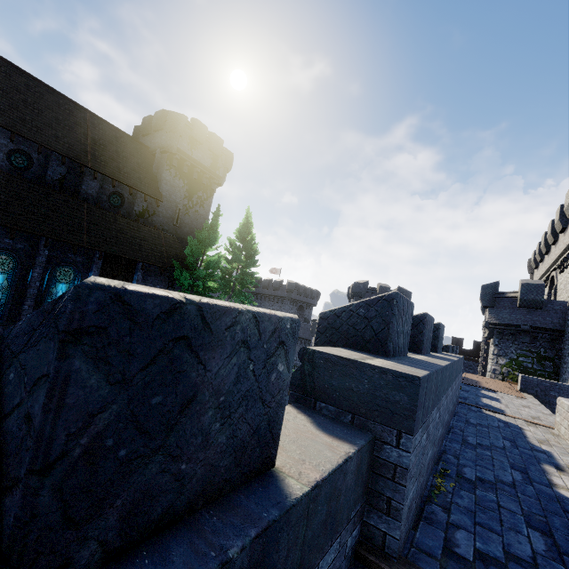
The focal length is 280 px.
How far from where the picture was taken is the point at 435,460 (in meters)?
4.78

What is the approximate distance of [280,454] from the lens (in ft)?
6.63

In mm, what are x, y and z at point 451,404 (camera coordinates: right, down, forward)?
(4083, 2929, 6969)

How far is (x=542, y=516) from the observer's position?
3850mm

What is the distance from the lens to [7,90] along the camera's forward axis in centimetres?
1847

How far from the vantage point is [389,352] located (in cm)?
414

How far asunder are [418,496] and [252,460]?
2866 millimetres

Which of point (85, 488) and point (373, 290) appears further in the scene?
point (373, 290)

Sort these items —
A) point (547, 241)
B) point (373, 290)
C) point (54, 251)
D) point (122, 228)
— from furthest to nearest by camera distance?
point (373, 290) → point (547, 241) → point (122, 228) → point (54, 251)

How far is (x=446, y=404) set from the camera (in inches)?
226

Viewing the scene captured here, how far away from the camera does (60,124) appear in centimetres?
2058

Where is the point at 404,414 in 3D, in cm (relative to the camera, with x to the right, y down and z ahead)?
(113, 122, 267)

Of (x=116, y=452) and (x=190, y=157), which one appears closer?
(x=116, y=452)

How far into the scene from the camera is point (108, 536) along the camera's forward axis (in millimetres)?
1009

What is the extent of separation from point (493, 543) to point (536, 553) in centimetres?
46

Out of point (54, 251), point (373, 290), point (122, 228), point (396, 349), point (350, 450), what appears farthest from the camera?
point (373, 290)

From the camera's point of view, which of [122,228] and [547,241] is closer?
[122,228]

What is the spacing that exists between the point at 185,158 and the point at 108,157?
669 cm

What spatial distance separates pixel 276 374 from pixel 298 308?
5493cm

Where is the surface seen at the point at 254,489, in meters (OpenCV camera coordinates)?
(-0.17, 1.14, 1.58)

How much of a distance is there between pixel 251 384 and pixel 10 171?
24.9m

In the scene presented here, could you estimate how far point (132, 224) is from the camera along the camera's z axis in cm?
2270

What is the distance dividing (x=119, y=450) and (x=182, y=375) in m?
0.32
